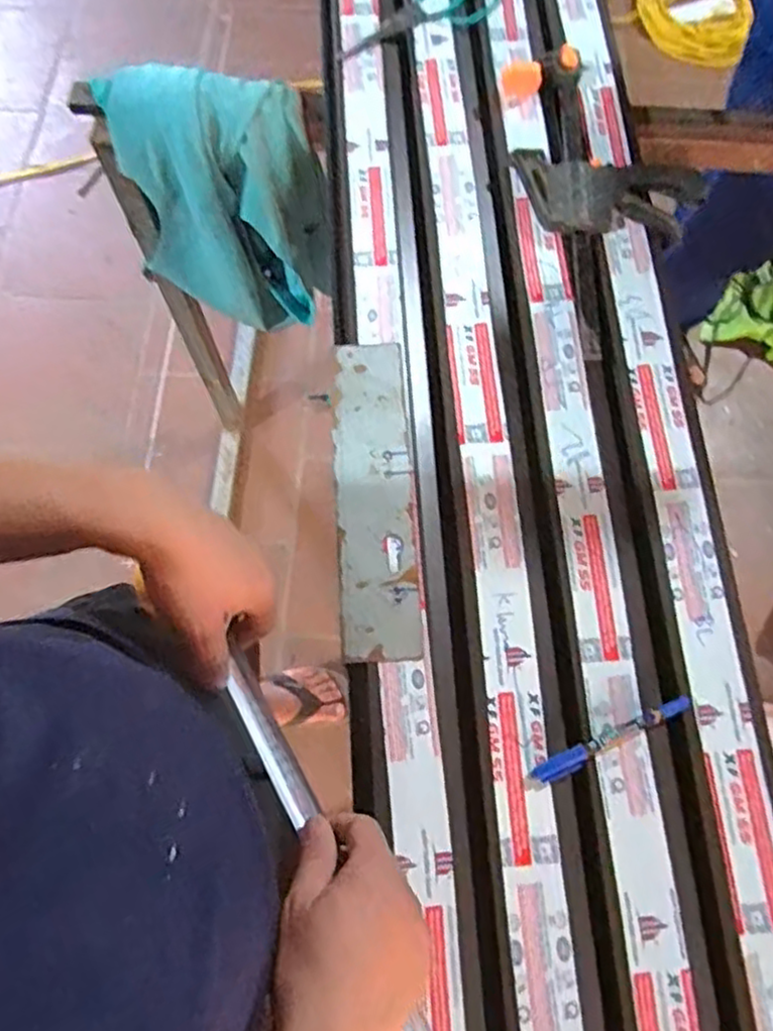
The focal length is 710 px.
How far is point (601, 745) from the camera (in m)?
0.555
